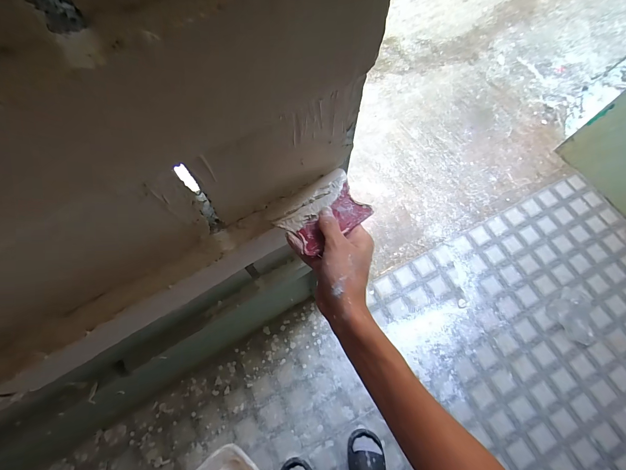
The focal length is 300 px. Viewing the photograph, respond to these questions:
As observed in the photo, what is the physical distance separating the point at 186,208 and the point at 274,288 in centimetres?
88.5

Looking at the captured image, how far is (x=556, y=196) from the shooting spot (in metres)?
1.374

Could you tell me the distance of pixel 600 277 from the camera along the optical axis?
1.257m

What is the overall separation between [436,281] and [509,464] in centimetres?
65.7

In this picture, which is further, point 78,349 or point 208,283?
point 208,283

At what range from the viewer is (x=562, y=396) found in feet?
3.640

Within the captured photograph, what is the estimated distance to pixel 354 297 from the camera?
29.7cm

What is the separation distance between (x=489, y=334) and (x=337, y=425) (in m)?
0.688

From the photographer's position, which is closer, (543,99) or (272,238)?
(272,238)

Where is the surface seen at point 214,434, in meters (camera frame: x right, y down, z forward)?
(-0.345, 0.696, 1.039)

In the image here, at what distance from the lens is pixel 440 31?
5.651ft

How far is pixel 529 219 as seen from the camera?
4.432 ft

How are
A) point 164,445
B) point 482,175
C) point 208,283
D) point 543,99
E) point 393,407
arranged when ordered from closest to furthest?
point 393,407
point 208,283
point 164,445
point 482,175
point 543,99

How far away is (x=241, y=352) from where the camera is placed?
1144 millimetres

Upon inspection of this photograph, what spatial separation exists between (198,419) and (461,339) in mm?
1027

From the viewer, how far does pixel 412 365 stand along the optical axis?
1.149 meters

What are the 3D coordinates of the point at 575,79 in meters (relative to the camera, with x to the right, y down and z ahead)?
(1.400, -0.830, 1.592)

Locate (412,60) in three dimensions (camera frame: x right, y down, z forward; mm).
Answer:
(561, -980, 1677)

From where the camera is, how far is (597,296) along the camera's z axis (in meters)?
1.218

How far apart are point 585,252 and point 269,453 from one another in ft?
4.988

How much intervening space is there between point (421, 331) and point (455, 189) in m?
0.678

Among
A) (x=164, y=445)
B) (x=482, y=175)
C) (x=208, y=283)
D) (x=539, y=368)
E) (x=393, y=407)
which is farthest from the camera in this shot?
(x=482, y=175)

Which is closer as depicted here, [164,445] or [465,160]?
[164,445]
